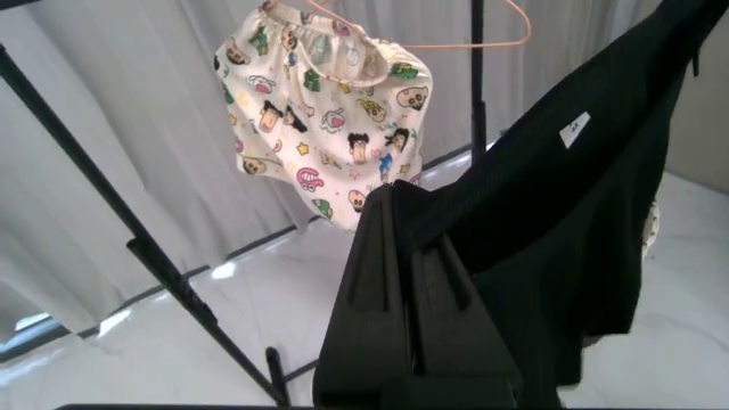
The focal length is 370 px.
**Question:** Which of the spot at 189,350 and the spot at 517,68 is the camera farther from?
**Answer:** the spot at 517,68

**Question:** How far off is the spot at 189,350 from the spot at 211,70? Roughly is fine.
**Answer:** 3 feet

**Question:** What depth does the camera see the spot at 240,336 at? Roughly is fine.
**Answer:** 4 feet

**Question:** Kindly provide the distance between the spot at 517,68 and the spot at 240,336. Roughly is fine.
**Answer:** 5 feet

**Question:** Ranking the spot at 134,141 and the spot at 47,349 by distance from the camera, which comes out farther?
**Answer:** the spot at 47,349

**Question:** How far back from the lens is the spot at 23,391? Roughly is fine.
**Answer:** 4 feet

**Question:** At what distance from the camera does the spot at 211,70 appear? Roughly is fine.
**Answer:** 4 feet

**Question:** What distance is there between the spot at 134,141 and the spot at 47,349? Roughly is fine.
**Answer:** 3 feet

